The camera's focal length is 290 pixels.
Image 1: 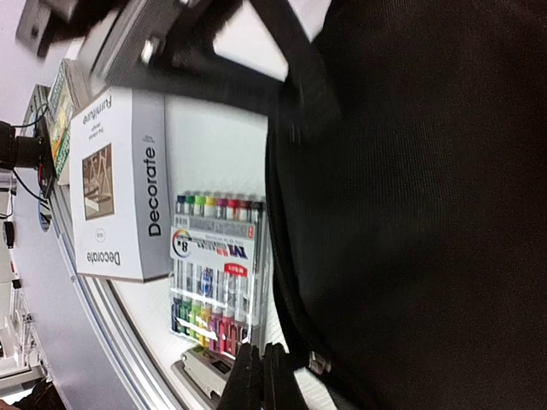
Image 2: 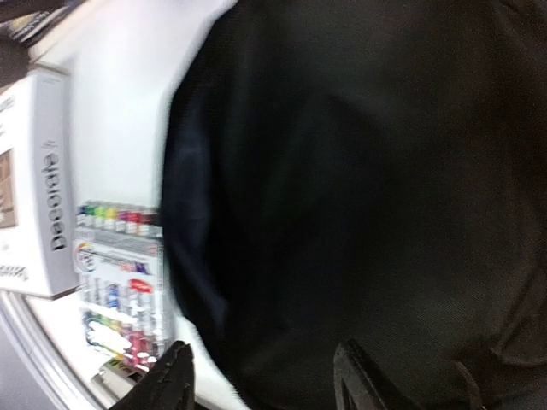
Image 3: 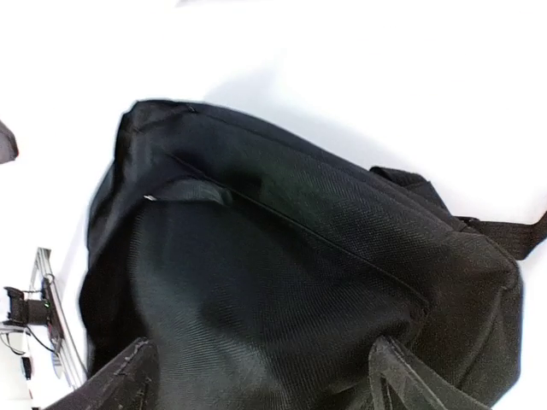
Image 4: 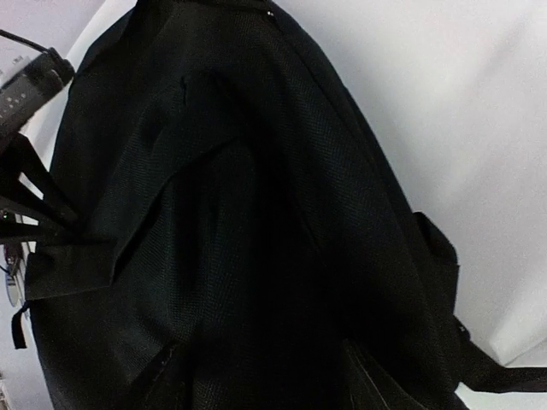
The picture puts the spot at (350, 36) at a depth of 207 mm.
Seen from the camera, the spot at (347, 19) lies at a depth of 209 mm.
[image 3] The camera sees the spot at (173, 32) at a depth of 478 mm.
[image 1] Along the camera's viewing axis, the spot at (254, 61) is 236 mm out.
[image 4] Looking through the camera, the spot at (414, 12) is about 186 mm away.
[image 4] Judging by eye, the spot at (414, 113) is 183 mm from the camera.
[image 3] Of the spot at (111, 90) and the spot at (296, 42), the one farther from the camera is the spot at (111, 90).
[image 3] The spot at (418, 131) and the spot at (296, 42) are 176 mm apart.
